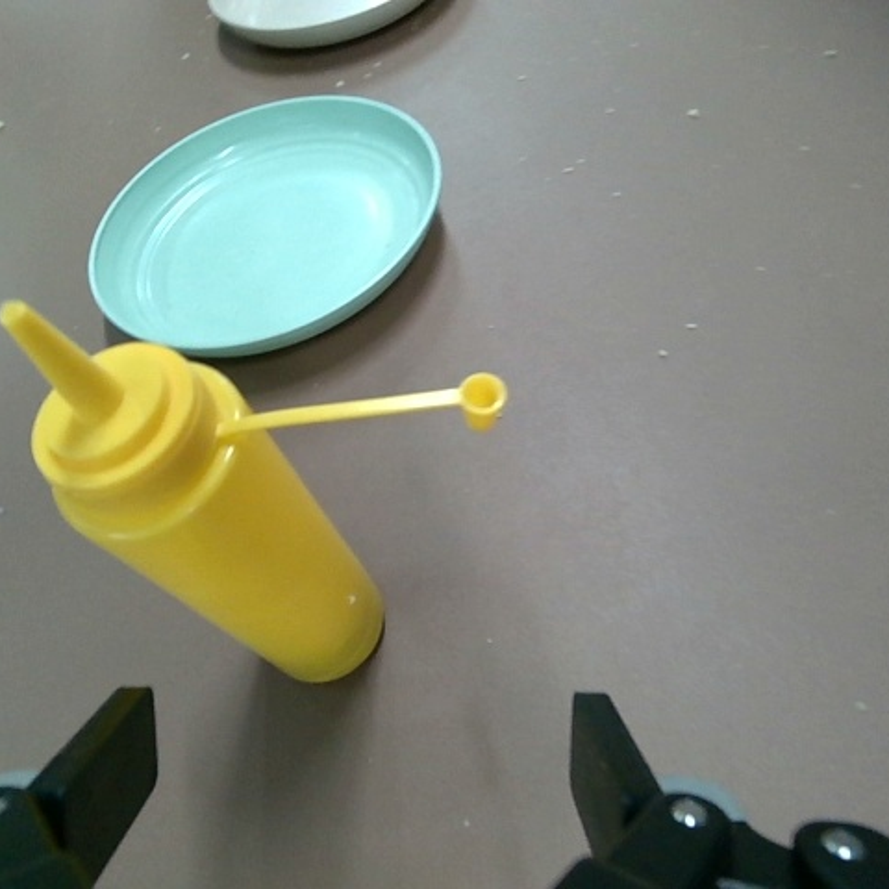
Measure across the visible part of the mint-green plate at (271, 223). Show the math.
True span ~ 19.4 cm
Edge pixels: (94, 297), (438, 159)
Span in pixels = sqrt((438 - 94)**2 + (297 - 159)**2) = 371 px
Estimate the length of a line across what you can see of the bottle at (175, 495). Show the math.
True span ~ 4.6 cm
Edge pixels: (128, 566), (241, 399)
Span in pixels = sqrt((241 - 128)**2 + (566 - 399)**2) = 202 px
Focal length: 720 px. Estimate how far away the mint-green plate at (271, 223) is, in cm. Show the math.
Distance = focal length * true span / span in pixels = 720 * 19.4 / 371 = 37.6 cm
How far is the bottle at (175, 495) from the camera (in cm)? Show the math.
Distance = focal length * true span / span in pixels = 720 * 4.6 / 202 = 16.4 cm
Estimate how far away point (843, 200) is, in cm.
33.6
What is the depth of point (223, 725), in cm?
26.1
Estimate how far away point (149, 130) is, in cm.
50.4
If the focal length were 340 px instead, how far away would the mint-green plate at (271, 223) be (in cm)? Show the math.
Distance = focal length * true span / span in pixels = 340 * 19.4 / 371 = 17.8 cm
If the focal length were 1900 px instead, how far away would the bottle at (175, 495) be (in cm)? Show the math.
Distance = focal length * true span / span in pixels = 1900 * 4.6 / 202 = 43.3 cm
